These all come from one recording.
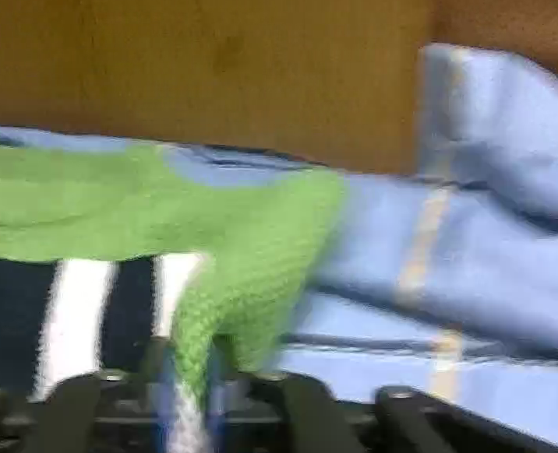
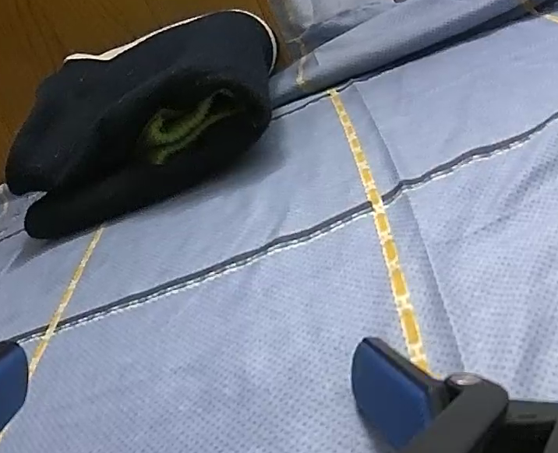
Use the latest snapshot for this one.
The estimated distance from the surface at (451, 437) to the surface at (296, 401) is 7.6 centimetres.
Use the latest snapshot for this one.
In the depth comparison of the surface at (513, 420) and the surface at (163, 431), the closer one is the surface at (513, 420).
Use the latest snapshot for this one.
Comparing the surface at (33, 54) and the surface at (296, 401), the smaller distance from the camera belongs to the surface at (296, 401).
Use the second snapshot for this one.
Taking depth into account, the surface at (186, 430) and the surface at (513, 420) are 9.6 centimetres apart.
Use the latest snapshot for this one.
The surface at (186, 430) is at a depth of 15.3 centimetres.
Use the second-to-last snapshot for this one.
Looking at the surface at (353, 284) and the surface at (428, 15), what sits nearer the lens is the surface at (353, 284).
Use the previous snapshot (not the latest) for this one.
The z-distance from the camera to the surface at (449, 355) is 20.2 centimetres.
